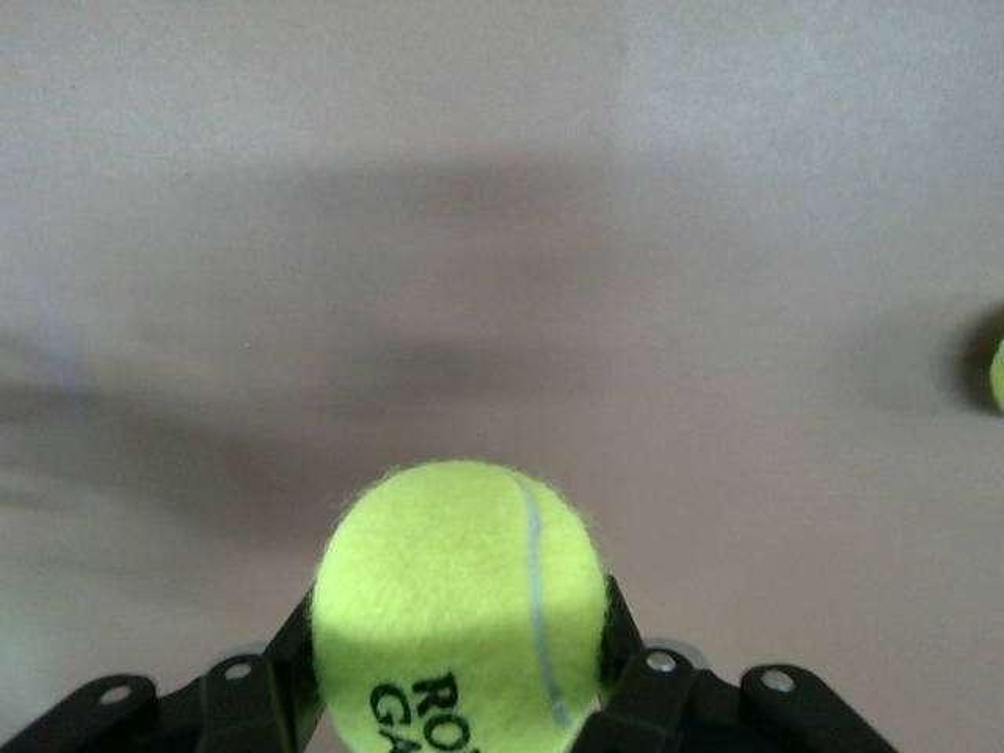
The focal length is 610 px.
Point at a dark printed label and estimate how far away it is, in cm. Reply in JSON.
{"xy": [416, 717], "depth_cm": 10.5}
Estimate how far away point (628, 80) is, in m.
0.299
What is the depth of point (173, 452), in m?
0.437
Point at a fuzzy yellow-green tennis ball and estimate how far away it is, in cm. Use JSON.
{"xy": [458, 611], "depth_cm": 10.6}
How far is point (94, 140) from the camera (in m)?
0.361
